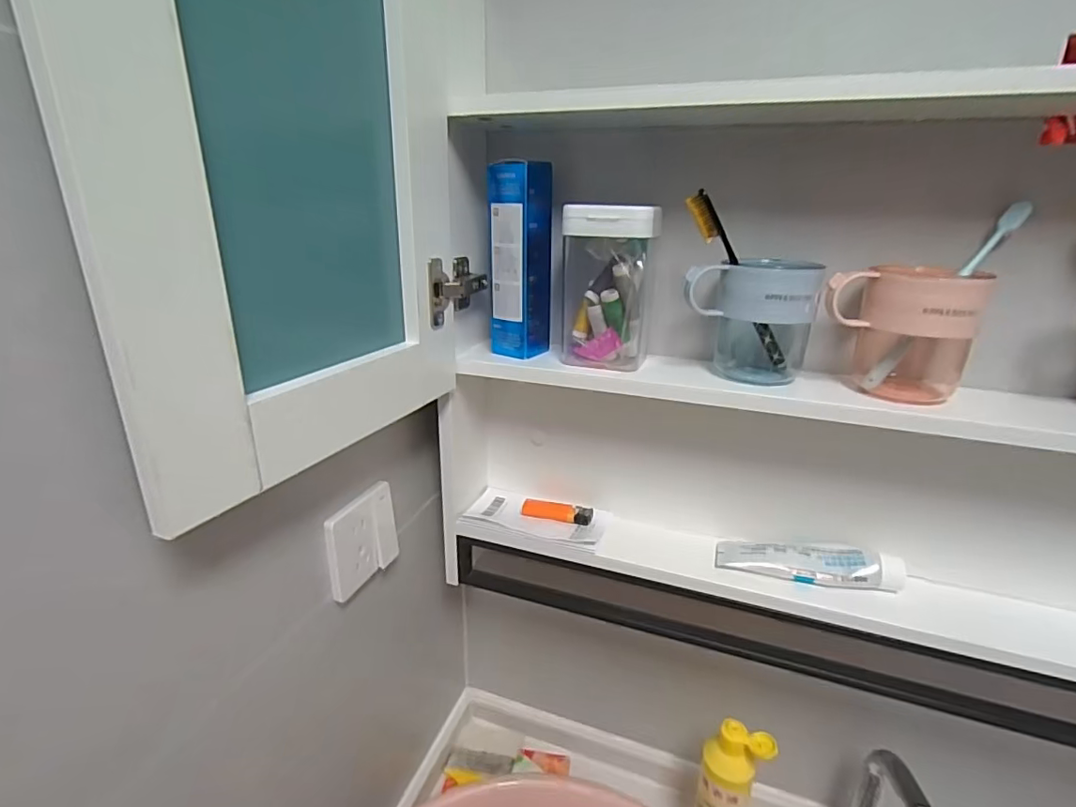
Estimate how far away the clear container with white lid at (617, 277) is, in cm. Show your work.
Edge pixels: (612, 205), (607, 369)
Physical size across the line of sight ≈ 15.6 cm
Size in pixels = √((612 − 607)² + (369 − 205)²) = 164 px
Focal length ≈ 530 px
Depth = focal length × physical size ÷ size in pixels = 530 × 15.6 ÷ 164 = 50.4 cm
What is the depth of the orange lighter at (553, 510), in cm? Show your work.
Edge pixels: (522, 506), (593, 518)
Physical size across the line of sight ≈ 8.3 cm
Size in pixels = √((593 − 522)² + (518 − 506)²) = 72 px
Depth = focal length × physical size ÷ size in pixels = 530 × 8.3 ÷ 72 = 61.1 cm
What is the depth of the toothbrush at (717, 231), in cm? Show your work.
Edge pixels: (694, 195), (785, 367)
Physical size across the line of sight ≈ 17.1 cm
Size in pixels = √((785 − 694)² + (367 − 195)²) = 195 px
Depth = focal length × physical size ÷ size in pixels = 530 × 17.1 ÷ 195 = 46.5 cm
